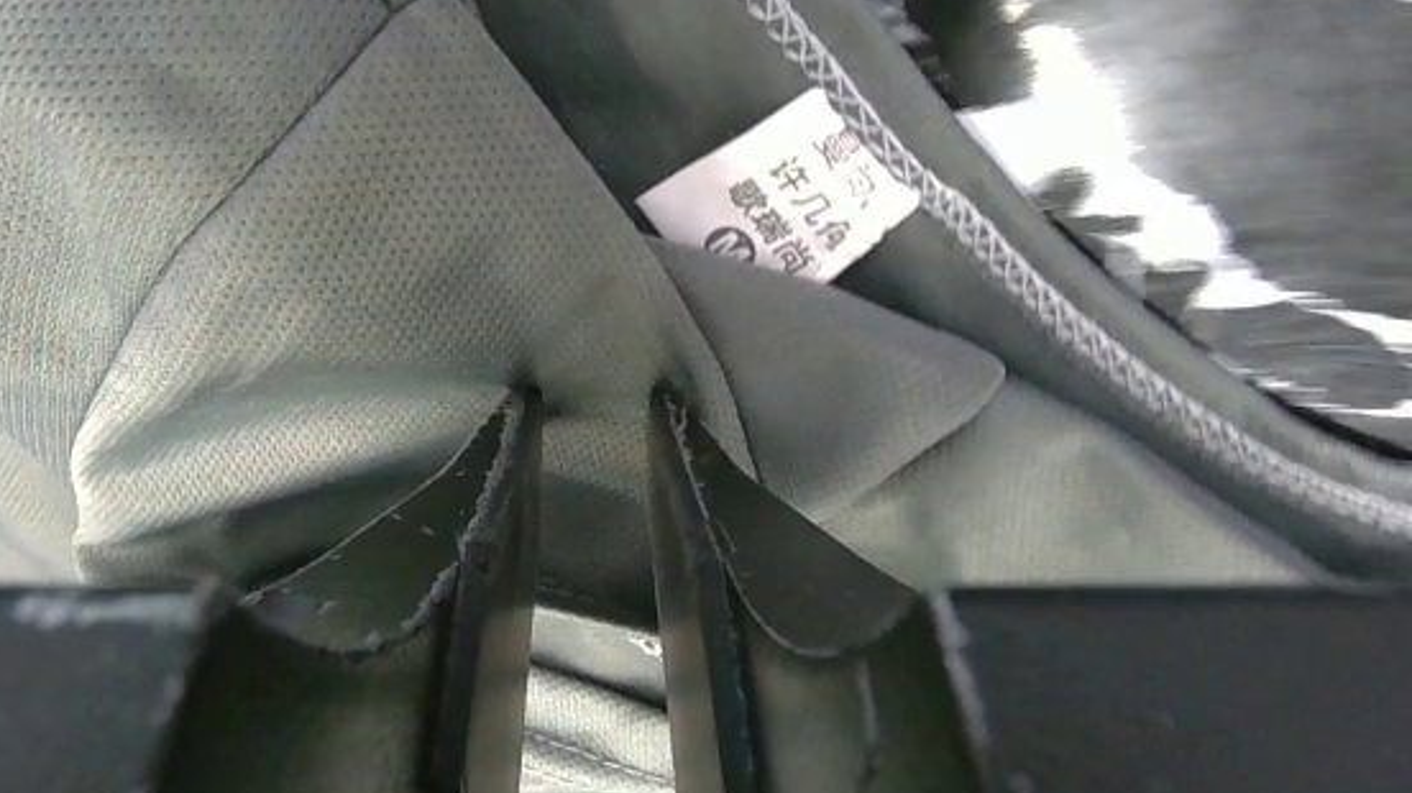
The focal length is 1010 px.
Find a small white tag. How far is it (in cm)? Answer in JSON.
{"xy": [794, 200], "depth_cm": 12.5}
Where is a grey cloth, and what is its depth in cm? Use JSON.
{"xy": [231, 208], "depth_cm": 12.1}
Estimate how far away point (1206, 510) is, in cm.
13.2
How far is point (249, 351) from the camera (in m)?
0.129
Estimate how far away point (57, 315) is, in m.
0.136
